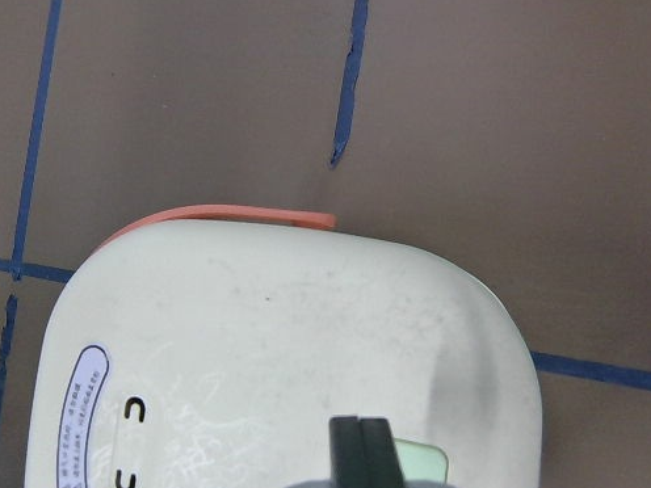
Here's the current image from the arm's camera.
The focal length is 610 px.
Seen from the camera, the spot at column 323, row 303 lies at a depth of 19 centimeters.
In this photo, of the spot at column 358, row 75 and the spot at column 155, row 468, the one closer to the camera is the spot at column 155, row 468.
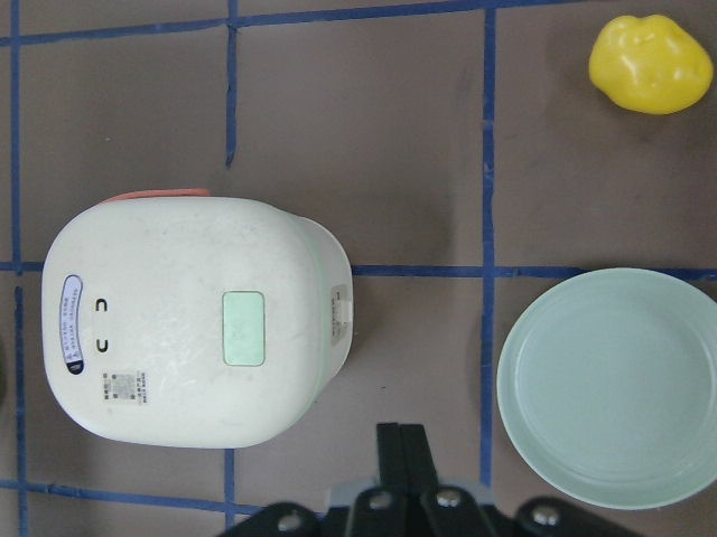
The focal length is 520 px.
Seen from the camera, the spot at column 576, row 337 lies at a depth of 45 centimeters.
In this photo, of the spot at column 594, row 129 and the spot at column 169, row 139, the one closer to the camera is the spot at column 594, row 129.
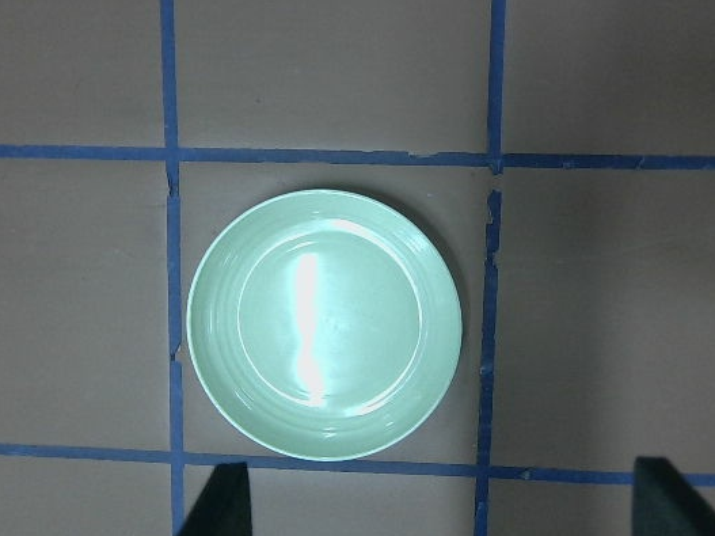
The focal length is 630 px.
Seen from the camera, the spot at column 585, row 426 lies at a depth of 49 centimeters.
